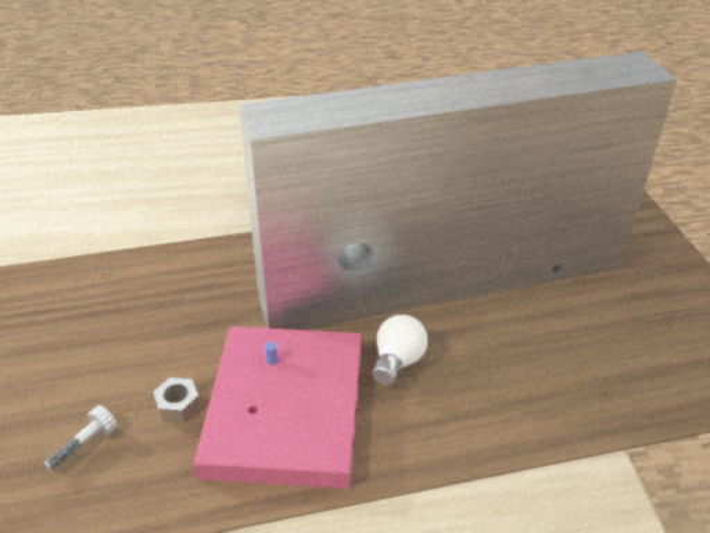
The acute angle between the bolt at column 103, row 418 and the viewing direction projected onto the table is 36°.
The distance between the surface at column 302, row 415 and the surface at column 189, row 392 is 5.9 centimetres.
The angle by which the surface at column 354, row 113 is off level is 0°.
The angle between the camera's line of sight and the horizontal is 41°.
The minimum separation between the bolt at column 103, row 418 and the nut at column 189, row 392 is 2.0 centimetres.
